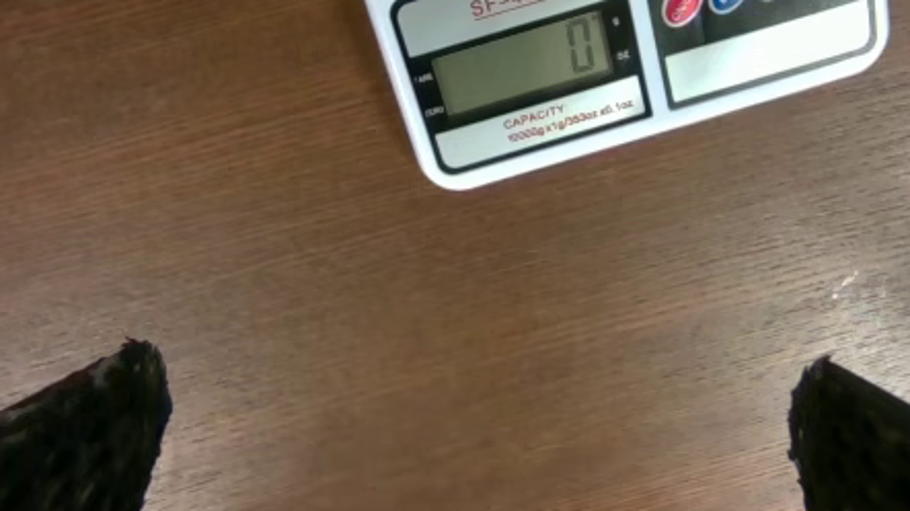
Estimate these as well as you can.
Width of the display seen at column 553, row 54 please. Report lengths in cm.
1.8cm
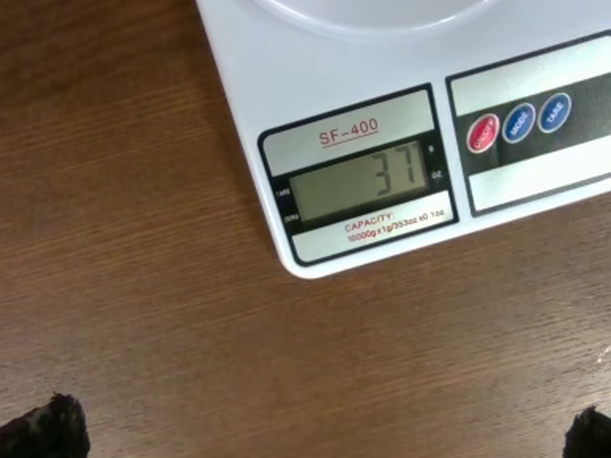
Width of the grey display seen at column 382, row 174 please. Report lengths in cm.
1.7cm
